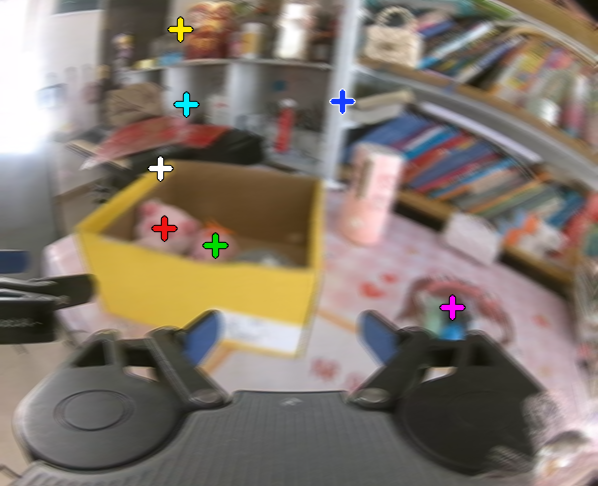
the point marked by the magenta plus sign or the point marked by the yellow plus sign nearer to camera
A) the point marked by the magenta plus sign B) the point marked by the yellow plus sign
A)
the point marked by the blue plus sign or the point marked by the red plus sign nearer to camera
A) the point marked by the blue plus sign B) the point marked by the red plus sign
B)
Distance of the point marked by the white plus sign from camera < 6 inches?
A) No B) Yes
A)
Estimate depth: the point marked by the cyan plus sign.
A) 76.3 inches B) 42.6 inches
B)
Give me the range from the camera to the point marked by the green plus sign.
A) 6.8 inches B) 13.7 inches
B)
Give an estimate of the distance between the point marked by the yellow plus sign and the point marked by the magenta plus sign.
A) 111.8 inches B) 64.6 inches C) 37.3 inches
B)
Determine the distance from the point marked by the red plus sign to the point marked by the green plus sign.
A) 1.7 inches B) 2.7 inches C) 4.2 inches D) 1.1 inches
B)
